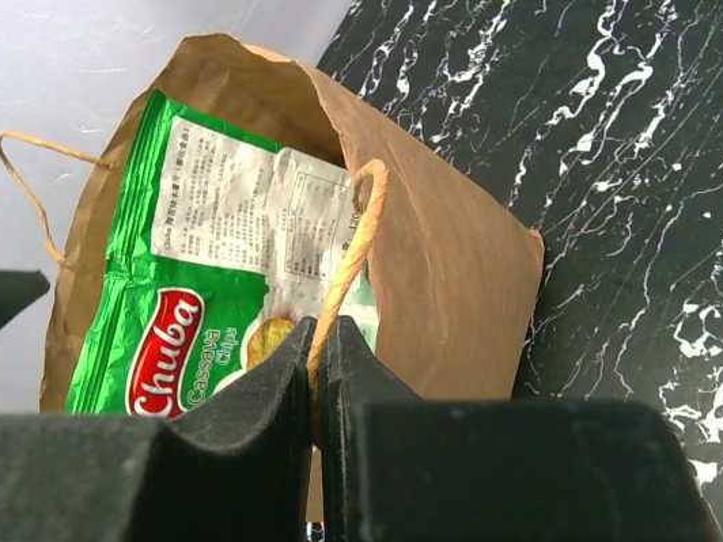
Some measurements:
Of pixel (320, 197) and pixel (536, 63), which has the smaller depth? Looks like pixel (320, 197).
Check: pixel (254, 199) nearer than 590 millimetres to camera? yes
How far back from the lens is pixel (19, 88) (millimeters)? No need to be exact. It's roughly 559 millimetres from the lens.
Where along the depth axis is pixel (446, 102), counting from the camera (millimeters)? No need to be exact. Somewhere near 592 millimetres.
Guess how far pixel (314, 167) is from the lens. Use millimeters. No need to be exact. It's 319 millimetres away.
depth from camera for pixel (494, 86)
Use millimeters. No need to be exact. Estimated at 562 millimetres.
